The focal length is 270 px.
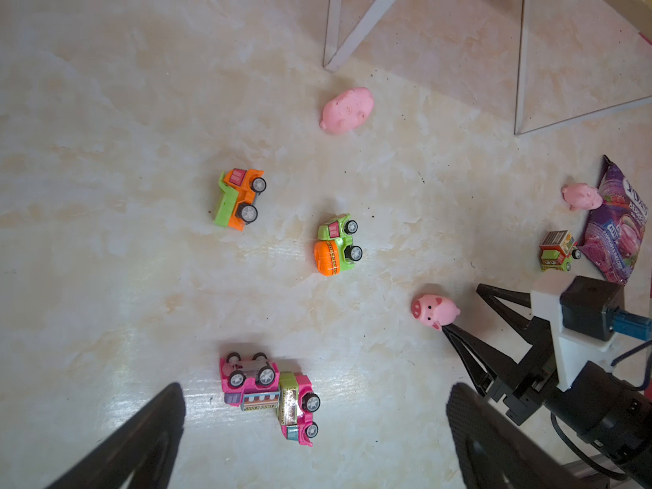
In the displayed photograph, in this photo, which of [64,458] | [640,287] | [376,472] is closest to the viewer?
[64,458]

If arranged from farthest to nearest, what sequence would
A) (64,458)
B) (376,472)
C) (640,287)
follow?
(640,287) > (376,472) > (64,458)

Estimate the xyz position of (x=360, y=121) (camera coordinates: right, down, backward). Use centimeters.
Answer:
(3.1, -10.6, -24.9)

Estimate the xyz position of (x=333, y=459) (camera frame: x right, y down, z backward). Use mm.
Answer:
(7, 197, -273)

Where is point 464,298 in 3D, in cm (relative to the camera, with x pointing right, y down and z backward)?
(17.0, 6.2, -34.3)

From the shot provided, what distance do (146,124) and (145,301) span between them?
0.411ft

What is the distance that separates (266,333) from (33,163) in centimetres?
19.9

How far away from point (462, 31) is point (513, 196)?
0.206 m

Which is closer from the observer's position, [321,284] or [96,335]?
[96,335]

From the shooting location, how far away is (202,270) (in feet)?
0.719

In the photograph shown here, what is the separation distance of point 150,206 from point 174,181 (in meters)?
0.024

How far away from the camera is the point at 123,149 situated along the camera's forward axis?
0.640 ft

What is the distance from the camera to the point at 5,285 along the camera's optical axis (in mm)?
171

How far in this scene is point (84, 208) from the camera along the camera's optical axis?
18.7cm

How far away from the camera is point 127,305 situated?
0.199 metres

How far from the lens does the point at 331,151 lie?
26.4cm

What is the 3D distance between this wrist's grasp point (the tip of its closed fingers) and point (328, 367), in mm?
184

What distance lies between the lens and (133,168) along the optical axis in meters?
0.198

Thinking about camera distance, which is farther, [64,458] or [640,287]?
[640,287]

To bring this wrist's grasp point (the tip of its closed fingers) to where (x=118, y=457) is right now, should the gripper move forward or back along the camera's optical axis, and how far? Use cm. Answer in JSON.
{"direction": "back", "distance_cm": 3.2}

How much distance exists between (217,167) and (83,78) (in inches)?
4.00

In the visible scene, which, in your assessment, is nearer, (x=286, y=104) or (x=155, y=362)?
(x=155, y=362)

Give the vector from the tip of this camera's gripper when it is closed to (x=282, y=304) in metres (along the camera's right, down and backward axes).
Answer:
(-0.037, 0.001, -0.152)

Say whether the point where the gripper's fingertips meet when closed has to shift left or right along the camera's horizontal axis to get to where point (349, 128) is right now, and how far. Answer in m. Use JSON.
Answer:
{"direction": "right", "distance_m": 0.025}

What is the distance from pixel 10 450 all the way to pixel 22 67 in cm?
23.3

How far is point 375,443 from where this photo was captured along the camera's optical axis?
0.962 ft

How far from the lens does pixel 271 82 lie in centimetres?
23.9
